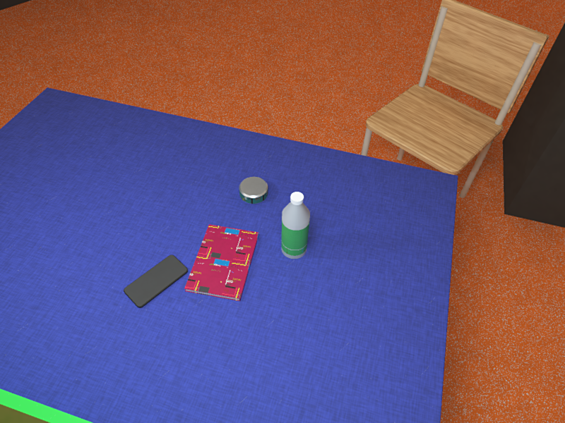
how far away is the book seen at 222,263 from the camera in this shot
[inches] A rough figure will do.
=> Around 45 inches
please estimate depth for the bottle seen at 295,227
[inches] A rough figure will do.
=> Around 42 inches
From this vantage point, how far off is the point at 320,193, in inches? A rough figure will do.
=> Around 52 inches
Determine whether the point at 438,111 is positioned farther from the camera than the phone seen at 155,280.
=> Yes
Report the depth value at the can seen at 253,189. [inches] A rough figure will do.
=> Around 50 inches
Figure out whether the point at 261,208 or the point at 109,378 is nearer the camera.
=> The point at 109,378
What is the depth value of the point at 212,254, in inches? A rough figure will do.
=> Around 46 inches
